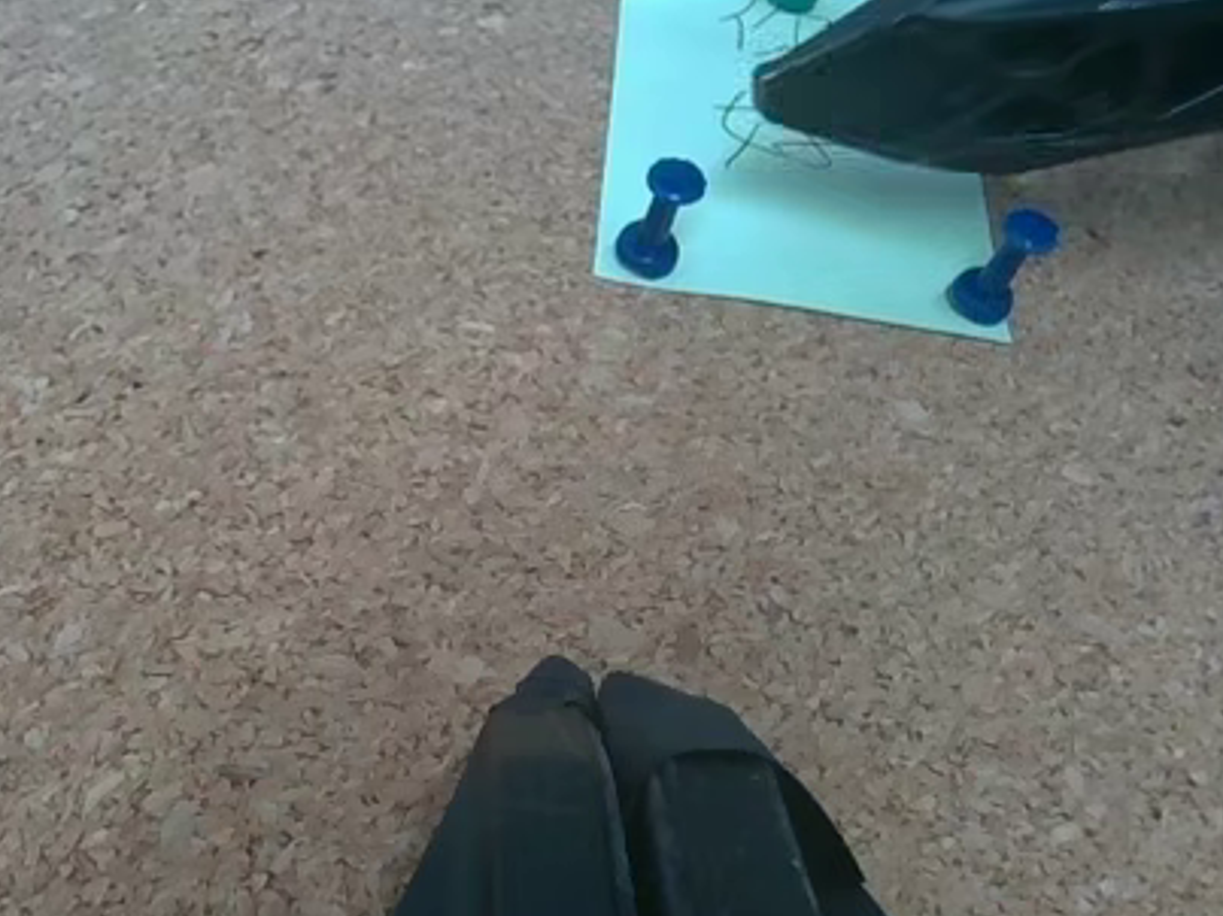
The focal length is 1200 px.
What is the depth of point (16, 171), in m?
0.141
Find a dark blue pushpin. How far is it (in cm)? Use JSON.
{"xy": [650, 253], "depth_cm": 14.3}
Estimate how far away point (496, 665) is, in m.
0.111
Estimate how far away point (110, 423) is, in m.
0.122
